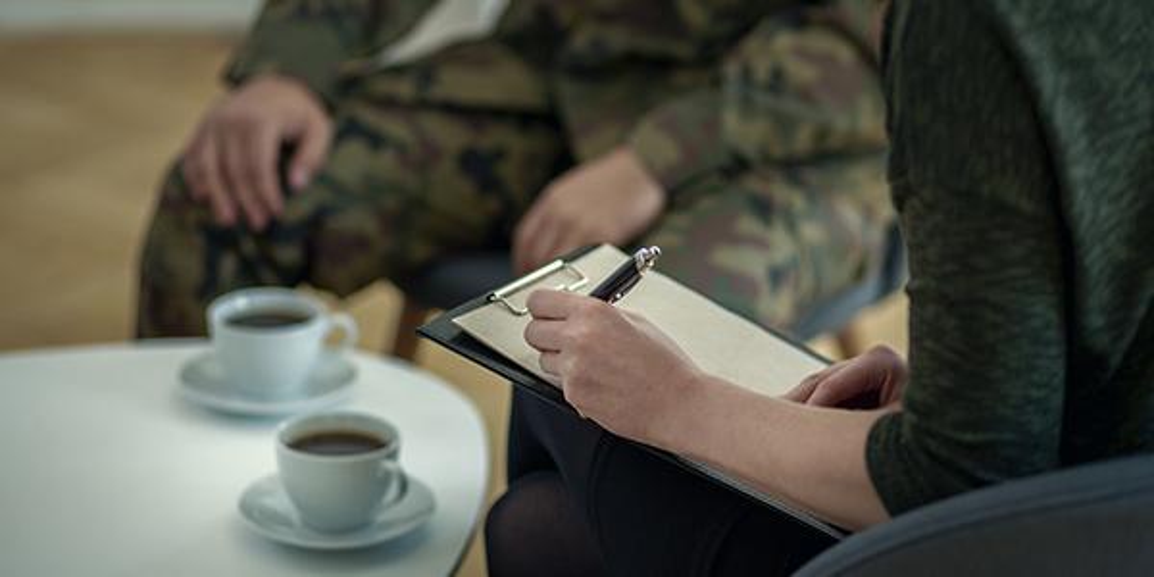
[INFO] nearer item, the small espresso cup seen at <272, 339> vs the dark chair seen at <497, 274>: small espresso cup
[INFO] nearer item, the metal clipboard clip vs the camouflage trouser: metal clipboard clip
[INFO] nearer item, the white saucer seen at <297, 533> vs point <943, 310>: point <943, 310>
[INFO] nearer item, the clipboard vs point <1033, 297>: point <1033, 297>
[INFO] nearer item, point <406, 129> vs point <29, 466>: point <29, 466>
